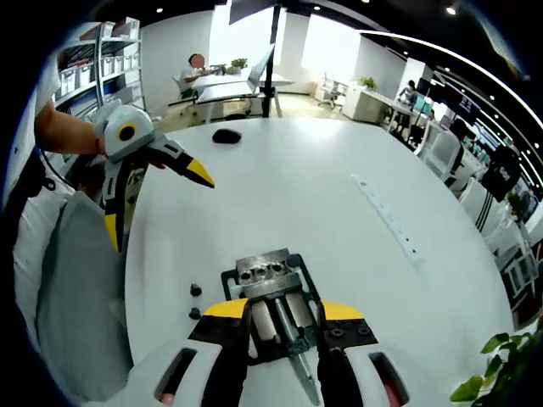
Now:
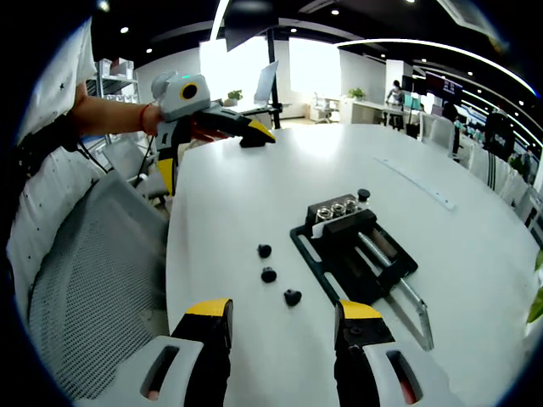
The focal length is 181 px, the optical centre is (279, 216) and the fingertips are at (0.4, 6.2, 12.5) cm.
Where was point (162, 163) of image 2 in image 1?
[107, 218]
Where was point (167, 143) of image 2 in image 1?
[111, 193]
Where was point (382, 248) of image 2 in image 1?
[297, 317]
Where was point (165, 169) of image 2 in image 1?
[110, 224]
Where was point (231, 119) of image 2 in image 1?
[171, 157]
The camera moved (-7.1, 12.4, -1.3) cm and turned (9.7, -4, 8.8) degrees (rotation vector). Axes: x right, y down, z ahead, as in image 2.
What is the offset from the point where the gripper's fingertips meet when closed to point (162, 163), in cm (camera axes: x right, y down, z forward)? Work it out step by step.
In image 1: (107, 218)
Lens distortion: too large to triangulate
Estimated depth ~ 17.7 cm
Right of the camera ~ -14.1 cm
Down from the camera ~ -6.5 cm
Offset = (right, down, depth) - fingertips = (-14.1, -6.5, 17.7) - (0.4, 6.2, 12.5) = (-14.5, -12.7, 5.2) cm
Would the fingertips close on that exact spot? no
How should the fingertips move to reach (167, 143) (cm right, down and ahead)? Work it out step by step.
In image 1: (111, 193)
Lens distortion: too large to triangulate
Estimated depth ~ 18.9 cm
Right of the camera ~ -14.7 cm
Down from the camera ~ -9.6 cm
Offset = (right, down, depth) - fingertips = (-14.7, -9.6, 18.9) - (0.4, 6.2, 12.5) = (-15.1, -15.8, 6.4) cm
Would the fingertips close on that exact spot? no
